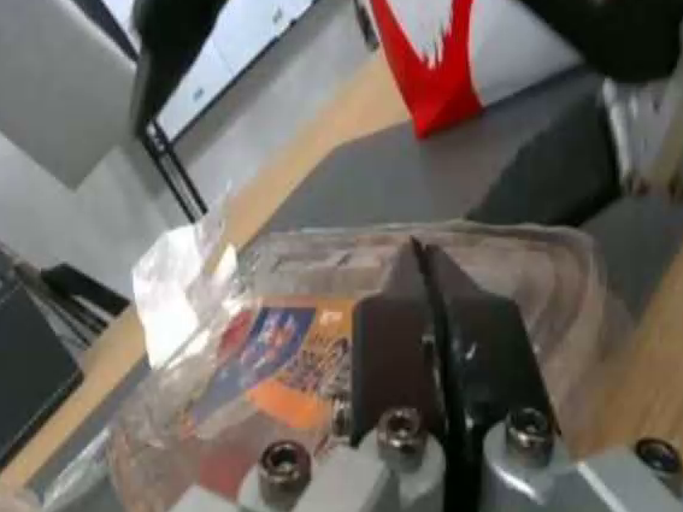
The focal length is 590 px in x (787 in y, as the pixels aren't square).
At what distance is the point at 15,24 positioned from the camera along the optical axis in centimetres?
148.9

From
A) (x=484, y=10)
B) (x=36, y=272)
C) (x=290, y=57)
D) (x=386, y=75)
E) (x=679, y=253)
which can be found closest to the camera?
(x=679, y=253)

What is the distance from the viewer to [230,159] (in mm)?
2909

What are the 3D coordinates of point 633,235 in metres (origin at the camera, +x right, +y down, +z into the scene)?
(0.086, -0.005, 0.166)

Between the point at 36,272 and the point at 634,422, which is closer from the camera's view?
the point at 634,422

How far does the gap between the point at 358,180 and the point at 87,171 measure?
1618mm

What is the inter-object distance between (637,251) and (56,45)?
1.63 metres

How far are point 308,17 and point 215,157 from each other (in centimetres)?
74.9

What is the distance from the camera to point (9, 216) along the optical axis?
2.45 metres

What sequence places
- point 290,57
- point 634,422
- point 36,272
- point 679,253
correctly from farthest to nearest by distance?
1. point 290,57
2. point 36,272
3. point 679,253
4. point 634,422

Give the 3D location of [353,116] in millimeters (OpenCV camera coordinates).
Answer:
(14, -107, 602)

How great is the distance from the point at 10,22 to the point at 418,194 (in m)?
1.51

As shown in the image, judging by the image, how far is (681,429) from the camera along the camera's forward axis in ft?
0.38

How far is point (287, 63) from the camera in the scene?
303.6 centimetres

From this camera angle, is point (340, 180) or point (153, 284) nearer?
point (153, 284)

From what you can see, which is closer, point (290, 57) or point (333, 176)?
point (333, 176)

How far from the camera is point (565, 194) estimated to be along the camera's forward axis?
0.14 metres

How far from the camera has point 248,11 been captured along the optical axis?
2.77m

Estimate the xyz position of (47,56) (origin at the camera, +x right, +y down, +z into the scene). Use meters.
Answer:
(-0.751, -0.384, 1.544)

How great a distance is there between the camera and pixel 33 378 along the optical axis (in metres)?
0.53

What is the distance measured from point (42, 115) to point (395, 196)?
1.61 m

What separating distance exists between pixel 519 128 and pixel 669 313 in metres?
0.15

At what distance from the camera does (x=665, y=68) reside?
10.5 centimetres
